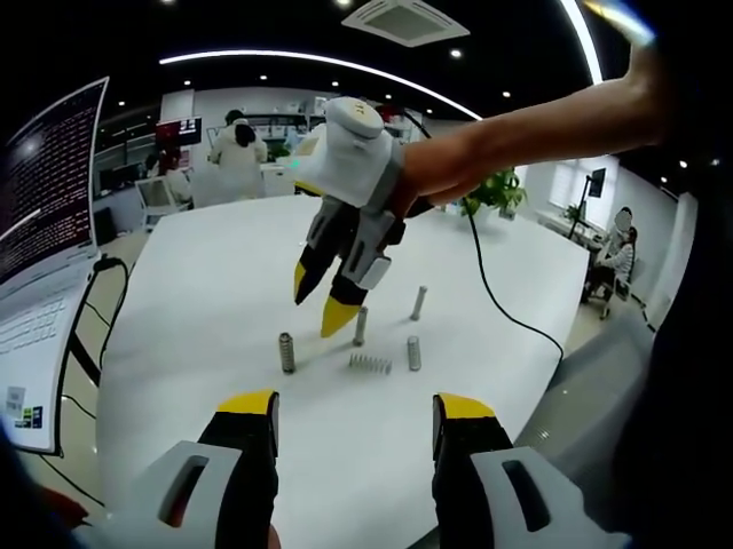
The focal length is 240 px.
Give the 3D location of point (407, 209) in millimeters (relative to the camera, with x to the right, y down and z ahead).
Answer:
(37, -61, 186)

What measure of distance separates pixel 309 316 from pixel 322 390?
134mm

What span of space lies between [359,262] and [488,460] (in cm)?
16.8

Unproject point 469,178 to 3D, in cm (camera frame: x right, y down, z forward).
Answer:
(9.3, -9.2, 17.9)

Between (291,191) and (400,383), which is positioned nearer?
(400,383)

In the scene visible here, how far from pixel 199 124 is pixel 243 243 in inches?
119.04

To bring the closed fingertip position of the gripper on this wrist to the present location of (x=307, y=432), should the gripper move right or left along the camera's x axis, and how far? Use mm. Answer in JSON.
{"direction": "left", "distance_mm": 56}

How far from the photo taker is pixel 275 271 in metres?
0.461

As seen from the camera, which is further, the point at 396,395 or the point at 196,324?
the point at 196,324

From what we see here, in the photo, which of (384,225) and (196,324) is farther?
(196,324)

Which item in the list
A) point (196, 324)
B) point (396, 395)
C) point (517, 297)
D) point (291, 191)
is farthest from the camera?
point (291, 191)

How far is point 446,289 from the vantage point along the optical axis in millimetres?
467

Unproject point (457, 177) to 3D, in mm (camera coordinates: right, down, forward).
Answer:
(79, -88, 172)

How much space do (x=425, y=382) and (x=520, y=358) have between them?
17.8cm

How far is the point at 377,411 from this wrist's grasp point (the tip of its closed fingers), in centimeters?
14.2

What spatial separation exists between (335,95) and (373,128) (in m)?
6.555

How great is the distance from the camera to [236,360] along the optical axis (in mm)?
265

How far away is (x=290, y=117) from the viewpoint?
451.6cm

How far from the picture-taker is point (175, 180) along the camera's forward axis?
4.934ft

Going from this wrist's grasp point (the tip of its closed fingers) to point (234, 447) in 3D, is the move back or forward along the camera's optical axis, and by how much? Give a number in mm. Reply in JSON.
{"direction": "back", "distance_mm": 62}

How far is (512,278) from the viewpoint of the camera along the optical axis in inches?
22.04

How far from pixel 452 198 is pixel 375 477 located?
27.0 centimetres

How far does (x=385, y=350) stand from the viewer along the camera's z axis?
315mm

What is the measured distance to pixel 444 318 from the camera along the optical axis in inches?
15.23

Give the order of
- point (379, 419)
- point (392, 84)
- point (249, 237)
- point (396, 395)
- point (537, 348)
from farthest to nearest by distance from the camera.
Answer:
1. point (392, 84)
2. point (249, 237)
3. point (537, 348)
4. point (396, 395)
5. point (379, 419)

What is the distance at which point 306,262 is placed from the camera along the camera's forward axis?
0.246 meters

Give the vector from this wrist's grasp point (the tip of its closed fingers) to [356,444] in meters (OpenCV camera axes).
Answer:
(-0.008, 0.096, 0.083)
